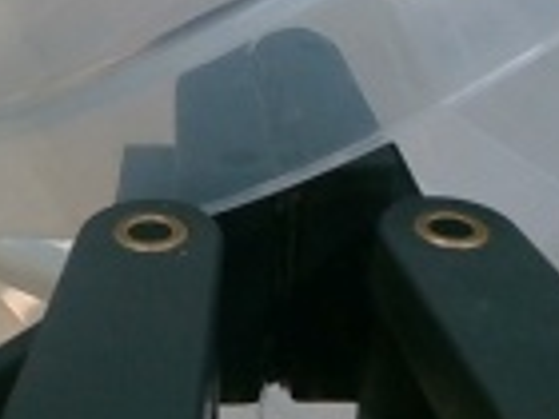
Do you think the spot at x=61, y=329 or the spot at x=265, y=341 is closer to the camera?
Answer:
The spot at x=61, y=329.
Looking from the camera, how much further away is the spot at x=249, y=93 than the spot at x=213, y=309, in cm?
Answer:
2.3 cm.
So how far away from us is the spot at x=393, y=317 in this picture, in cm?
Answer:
7.7 cm.
